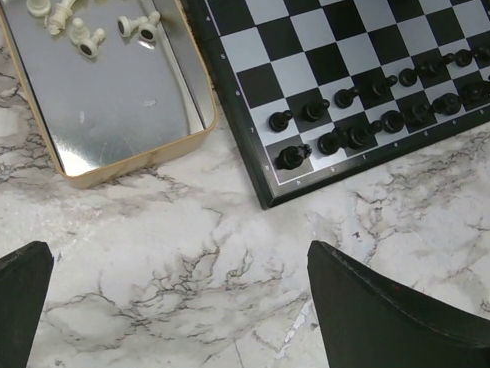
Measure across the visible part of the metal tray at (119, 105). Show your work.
True size ≈ 13.1 cm
Opposite edges: (20, 73), (181, 12)
Size in pixels = sqrt((181 - 20)^2 + (73 - 12)^2) = 172 px
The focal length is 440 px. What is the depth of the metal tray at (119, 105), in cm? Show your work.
Distance = focal length * true size / size in pixels = 440 * 13.1 / 172 = 33.5 cm
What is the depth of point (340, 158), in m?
0.353
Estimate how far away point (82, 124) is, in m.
0.332
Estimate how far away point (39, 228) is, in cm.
32.0
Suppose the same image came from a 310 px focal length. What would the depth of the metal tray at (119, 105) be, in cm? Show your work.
Distance = focal length * true size / size in pixels = 310 * 13.1 / 172 = 23.6 cm
